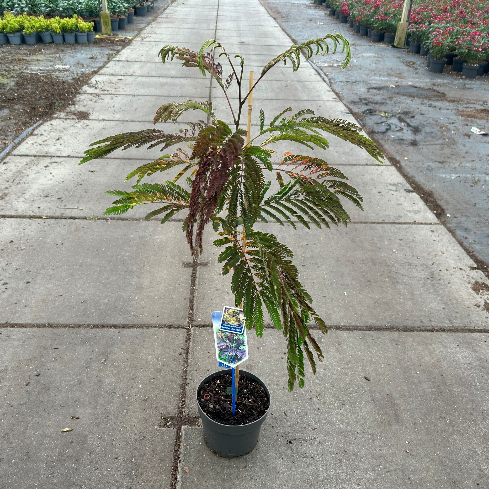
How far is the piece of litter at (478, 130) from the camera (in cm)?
805.5
